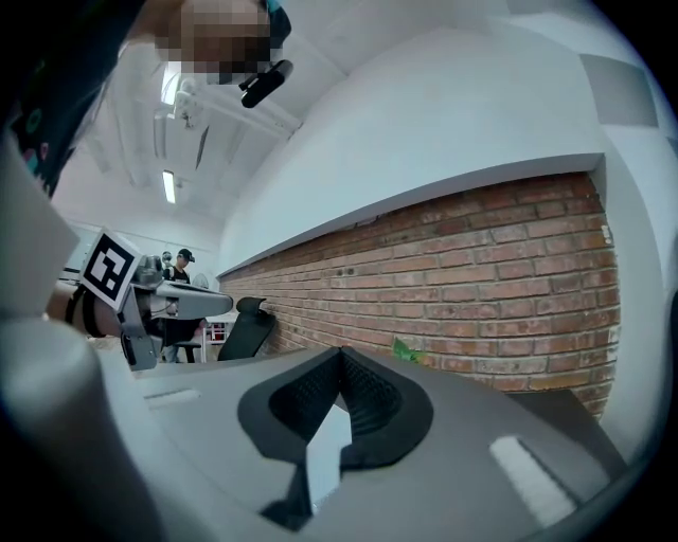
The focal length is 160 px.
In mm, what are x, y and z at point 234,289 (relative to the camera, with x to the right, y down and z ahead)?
(-1773, 355, 2307)

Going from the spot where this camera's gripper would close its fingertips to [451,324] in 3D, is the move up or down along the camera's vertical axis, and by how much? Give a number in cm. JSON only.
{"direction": "down", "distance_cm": 13.1}

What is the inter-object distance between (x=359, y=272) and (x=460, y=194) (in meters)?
0.522

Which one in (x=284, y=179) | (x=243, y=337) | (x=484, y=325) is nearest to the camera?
(x=484, y=325)

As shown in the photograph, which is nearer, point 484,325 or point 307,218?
point 484,325

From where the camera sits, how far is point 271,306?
1273 mm

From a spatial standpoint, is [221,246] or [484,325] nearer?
[484,325]

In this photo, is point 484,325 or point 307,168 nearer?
point 484,325

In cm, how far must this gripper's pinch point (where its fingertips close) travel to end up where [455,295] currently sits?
51.1

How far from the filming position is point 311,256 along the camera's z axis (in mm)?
992

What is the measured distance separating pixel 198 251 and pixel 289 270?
3922mm

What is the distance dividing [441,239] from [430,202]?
0.158m

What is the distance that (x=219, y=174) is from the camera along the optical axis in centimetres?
223.4

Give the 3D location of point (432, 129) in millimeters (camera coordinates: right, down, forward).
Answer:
(324, -501, 423)

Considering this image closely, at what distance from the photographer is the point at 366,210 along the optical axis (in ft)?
2.043

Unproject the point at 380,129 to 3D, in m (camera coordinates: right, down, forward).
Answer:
(0.173, -0.635, 0.587)

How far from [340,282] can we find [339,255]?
5.56 inches

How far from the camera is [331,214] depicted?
72.3 cm

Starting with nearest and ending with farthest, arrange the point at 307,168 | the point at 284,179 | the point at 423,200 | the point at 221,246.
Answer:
the point at 423,200 < the point at 307,168 < the point at 284,179 < the point at 221,246

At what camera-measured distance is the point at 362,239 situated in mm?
747

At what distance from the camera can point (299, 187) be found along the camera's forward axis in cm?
99.5

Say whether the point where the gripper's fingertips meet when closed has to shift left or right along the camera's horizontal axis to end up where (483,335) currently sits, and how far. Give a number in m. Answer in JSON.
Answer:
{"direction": "right", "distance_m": 0.436}

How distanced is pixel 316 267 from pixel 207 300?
801mm

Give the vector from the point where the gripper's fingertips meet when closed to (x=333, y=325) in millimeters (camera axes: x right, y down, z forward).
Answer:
(-44, 241, 678)

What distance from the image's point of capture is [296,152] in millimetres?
1193

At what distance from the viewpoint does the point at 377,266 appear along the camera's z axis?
2.207 feet

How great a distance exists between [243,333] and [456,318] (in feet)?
4.514
